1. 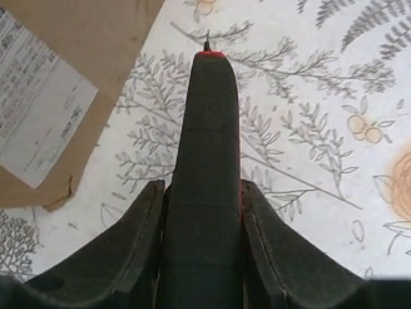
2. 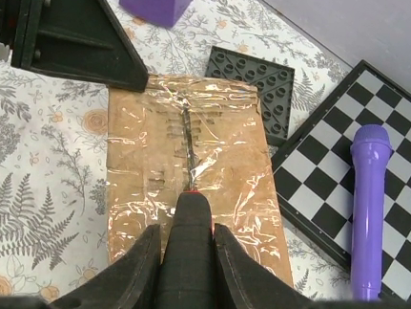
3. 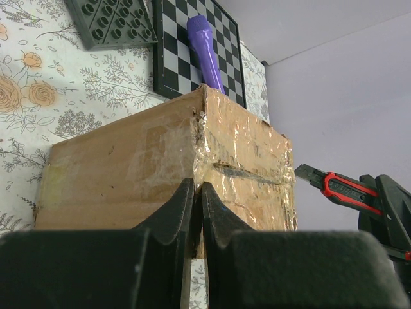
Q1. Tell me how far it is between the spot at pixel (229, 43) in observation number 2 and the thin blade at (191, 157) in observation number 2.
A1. 40.9cm

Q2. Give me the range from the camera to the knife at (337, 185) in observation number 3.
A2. 28.1cm

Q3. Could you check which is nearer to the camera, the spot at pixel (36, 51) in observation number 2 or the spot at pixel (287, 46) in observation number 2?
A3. the spot at pixel (36, 51) in observation number 2

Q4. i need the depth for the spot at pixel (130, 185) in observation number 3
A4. 17.2cm

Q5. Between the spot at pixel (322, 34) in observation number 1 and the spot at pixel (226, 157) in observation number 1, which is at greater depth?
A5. the spot at pixel (322, 34) in observation number 1

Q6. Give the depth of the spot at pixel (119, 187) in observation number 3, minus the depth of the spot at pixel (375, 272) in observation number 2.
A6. -22.6cm

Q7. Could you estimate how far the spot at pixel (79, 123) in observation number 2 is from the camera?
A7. 48.4cm

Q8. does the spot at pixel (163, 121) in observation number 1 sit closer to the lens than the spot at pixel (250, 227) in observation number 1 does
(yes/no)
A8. no

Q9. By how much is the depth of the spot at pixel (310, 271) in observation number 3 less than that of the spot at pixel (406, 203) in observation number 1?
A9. 22.0cm

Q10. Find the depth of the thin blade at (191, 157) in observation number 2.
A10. 24.0cm

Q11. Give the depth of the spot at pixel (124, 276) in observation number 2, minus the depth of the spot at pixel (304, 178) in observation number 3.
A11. -18.9cm

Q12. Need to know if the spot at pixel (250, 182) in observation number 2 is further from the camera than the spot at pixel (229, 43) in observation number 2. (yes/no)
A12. no

